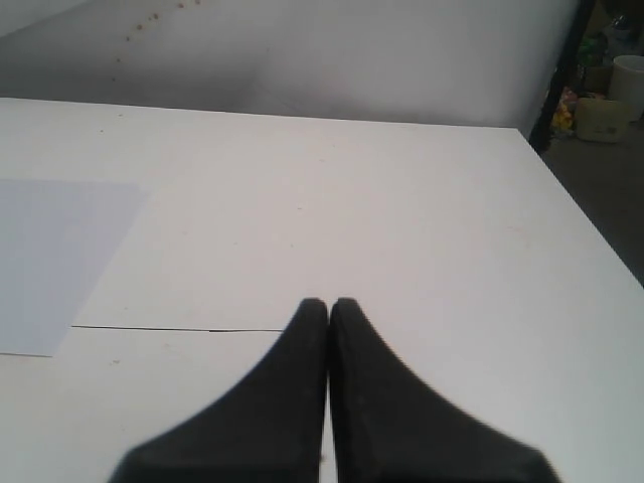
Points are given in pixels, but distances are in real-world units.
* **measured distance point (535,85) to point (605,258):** 14 inches.
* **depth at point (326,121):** 27 inches.
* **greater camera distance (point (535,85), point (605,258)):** Point (535,85).
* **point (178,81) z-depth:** 29 inches.
